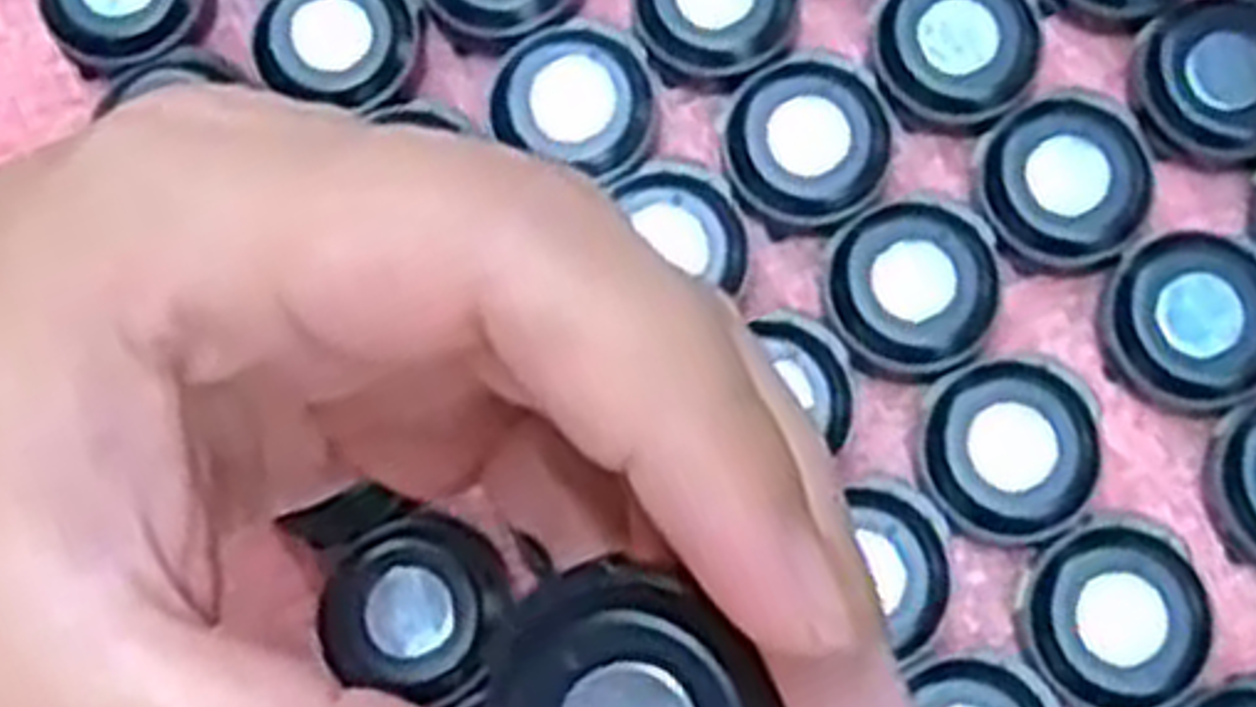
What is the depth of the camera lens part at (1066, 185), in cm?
31.9
